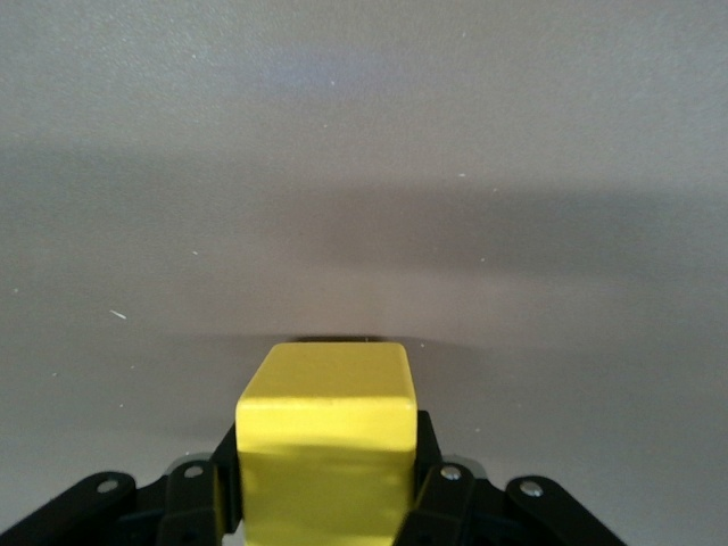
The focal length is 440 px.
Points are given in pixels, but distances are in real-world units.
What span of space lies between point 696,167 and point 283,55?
0.492 ft

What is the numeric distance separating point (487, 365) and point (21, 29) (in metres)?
0.206

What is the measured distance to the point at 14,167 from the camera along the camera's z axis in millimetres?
159

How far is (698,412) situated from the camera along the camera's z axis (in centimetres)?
18.6

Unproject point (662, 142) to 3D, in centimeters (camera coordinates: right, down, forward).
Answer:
(10.4, -4.6, 15.3)

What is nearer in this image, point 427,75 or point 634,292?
point 427,75

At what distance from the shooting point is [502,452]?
0.636 feet

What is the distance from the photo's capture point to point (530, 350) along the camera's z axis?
0.178 meters

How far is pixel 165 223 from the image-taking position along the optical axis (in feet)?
0.540

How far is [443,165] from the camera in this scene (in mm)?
157

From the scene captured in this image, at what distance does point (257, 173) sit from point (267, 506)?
0.359 feet

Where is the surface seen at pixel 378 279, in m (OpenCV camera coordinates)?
(0.004, 0.002, 0.170)

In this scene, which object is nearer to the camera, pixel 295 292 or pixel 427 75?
pixel 427 75

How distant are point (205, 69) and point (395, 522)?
15.8 cm

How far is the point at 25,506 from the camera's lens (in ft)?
0.680

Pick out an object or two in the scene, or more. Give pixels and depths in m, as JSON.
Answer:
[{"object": "block", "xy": [327, 437], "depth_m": 0.128}]

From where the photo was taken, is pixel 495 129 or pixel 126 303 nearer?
pixel 495 129

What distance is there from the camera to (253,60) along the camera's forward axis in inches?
5.78
